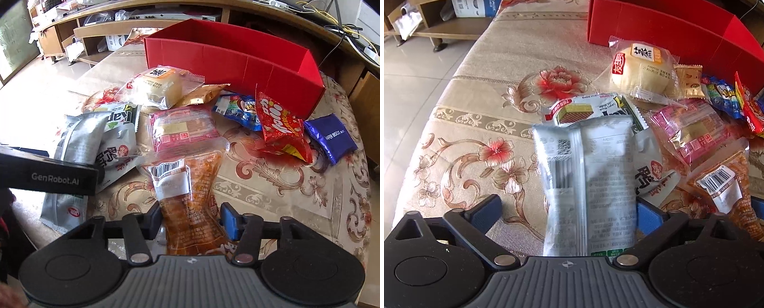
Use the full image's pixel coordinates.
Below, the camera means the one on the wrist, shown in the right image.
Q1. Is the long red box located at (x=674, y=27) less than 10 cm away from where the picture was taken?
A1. no

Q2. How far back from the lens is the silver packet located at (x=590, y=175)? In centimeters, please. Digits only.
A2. 12.9

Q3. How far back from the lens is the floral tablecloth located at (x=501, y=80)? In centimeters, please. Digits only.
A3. 20.1

